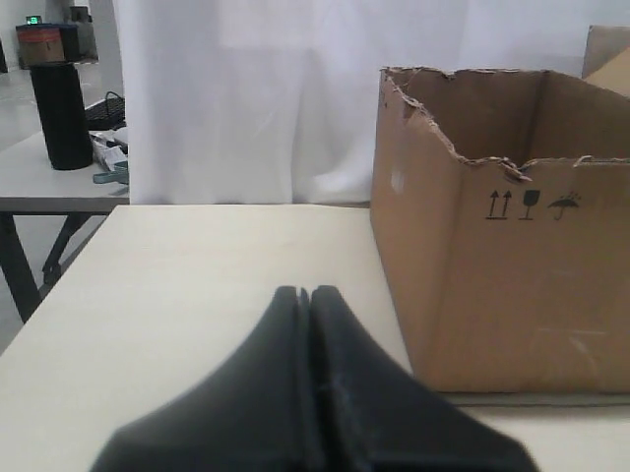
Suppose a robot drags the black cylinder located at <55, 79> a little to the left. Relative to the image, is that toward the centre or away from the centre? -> away from the centre
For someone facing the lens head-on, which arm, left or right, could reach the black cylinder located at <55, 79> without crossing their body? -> right
